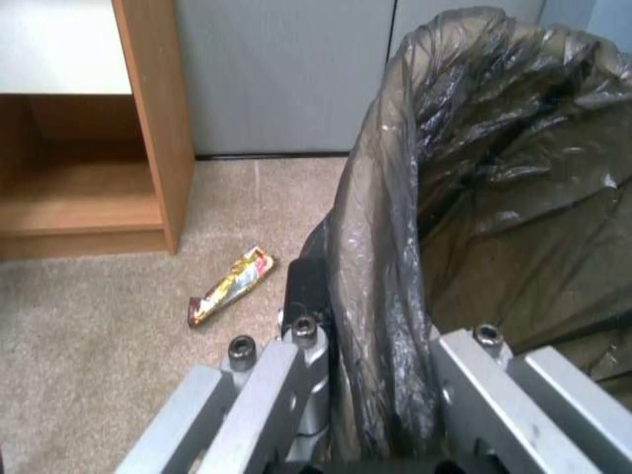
Between the candy wrapper located at (230, 286) and pixel (18, 112), how much farther out is the latter? In inches, please.
=> 4.6 inches
For this image, determine the depth of pixel (309, 142). In inches, please.
=> 38.2 inches
Estimate the real-world distance between pixel (96, 404) and pixel (309, 142). In inches, please.
=> 27.6 inches
